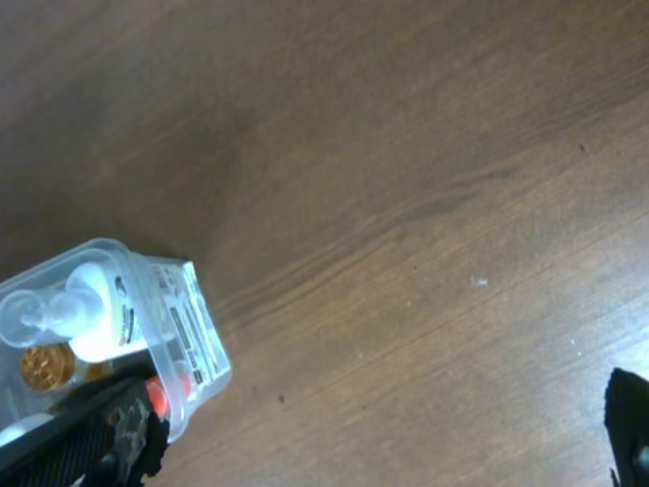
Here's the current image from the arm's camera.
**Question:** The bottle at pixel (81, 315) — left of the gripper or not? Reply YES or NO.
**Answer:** YES

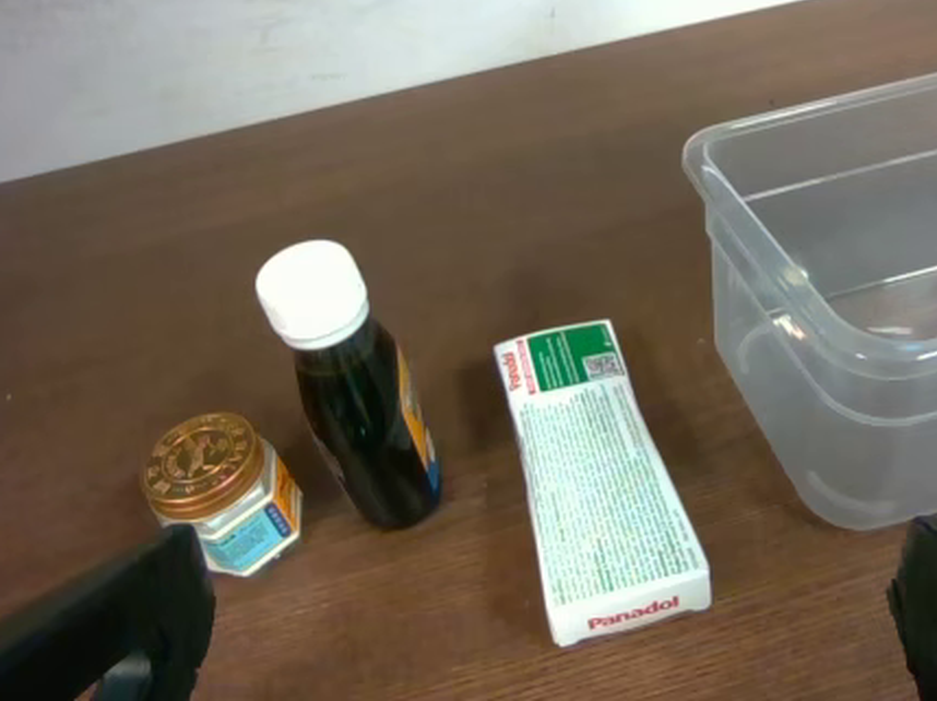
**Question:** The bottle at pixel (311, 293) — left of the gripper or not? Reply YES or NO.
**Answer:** YES

